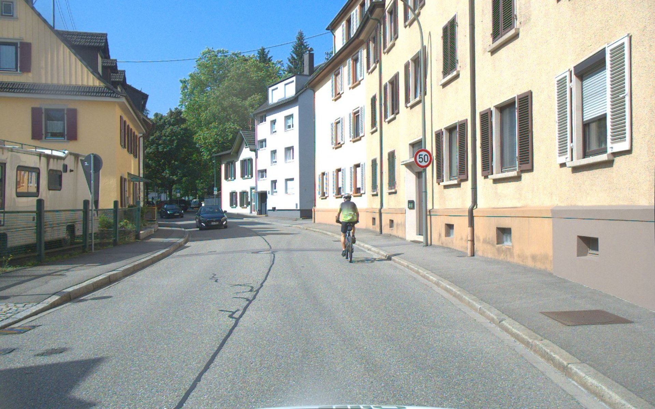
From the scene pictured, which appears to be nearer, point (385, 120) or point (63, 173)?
point (63, 173)

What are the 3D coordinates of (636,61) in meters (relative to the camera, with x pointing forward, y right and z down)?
(7.48, 4.12, -1.81)

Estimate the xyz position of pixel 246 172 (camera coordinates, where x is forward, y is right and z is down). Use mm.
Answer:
(60002, -9439, -2981)

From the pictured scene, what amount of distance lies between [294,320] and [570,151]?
559 centimetres

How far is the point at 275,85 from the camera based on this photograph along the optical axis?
5376 cm

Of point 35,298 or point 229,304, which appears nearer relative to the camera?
point 229,304

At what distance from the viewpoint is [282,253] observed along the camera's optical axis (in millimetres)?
16880

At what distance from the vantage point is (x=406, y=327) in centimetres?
690

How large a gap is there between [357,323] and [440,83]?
1090cm

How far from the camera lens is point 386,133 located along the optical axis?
78.4ft

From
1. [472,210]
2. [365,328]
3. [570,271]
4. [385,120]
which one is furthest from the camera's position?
[385,120]

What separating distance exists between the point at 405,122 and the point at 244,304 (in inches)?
539

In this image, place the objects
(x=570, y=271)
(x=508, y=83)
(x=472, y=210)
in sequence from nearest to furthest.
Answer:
(x=570, y=271) → (x=508, y=83) → (x=472, y=210)

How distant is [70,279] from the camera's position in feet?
37.5

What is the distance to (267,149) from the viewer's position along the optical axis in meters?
54.6

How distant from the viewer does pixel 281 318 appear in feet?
24.0

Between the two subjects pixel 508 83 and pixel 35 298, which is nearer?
pixel 35 298

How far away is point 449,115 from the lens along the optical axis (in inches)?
630

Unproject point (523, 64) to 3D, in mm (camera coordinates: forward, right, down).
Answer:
(11544, 3986, -2741)

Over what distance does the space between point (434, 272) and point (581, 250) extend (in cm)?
309

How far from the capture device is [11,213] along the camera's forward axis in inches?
582

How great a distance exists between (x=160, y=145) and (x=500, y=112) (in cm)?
6976

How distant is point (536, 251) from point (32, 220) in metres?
13.8
